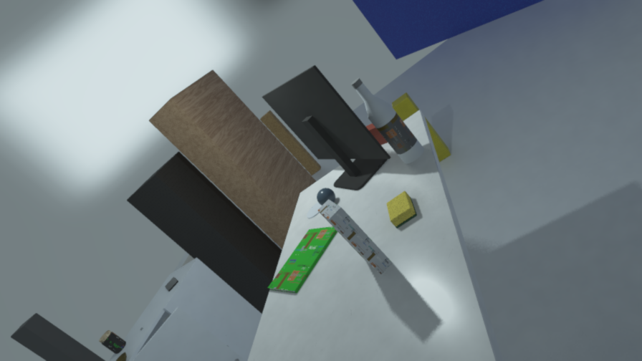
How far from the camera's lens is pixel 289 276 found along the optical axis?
1195 mm

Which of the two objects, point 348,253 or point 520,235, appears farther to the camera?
point 520,235

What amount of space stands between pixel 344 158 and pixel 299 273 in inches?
17.56

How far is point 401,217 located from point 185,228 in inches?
72.73

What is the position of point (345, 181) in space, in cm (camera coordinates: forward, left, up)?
(146.4, -8.8, -0.4)

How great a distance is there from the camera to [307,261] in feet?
3.886

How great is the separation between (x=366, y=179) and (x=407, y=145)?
20.5cm

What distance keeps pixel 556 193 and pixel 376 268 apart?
4.820 ft

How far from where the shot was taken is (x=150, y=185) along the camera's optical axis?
2.365 metres

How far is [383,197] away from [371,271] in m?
0.300

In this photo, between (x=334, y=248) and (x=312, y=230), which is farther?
(x=312, y=230)

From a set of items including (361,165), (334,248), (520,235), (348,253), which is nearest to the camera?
(348,253)

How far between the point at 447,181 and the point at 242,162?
1.370 meters

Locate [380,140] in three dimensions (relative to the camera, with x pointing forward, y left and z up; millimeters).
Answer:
(1502, -224, 150)

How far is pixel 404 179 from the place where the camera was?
1.177 metres

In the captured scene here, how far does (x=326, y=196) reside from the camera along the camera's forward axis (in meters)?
1.375

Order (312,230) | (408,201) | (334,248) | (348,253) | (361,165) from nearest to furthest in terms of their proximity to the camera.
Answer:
(408,201), (348,253), (334,248), (312,230), (361,165)

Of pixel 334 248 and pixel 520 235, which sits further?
pixel 520 235

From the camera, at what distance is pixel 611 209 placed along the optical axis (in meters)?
1.665

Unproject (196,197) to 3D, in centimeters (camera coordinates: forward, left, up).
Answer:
(249.9, 78.2, -10.6)

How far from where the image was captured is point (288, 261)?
50.48 inches

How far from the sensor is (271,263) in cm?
272.4

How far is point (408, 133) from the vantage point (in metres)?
1.200
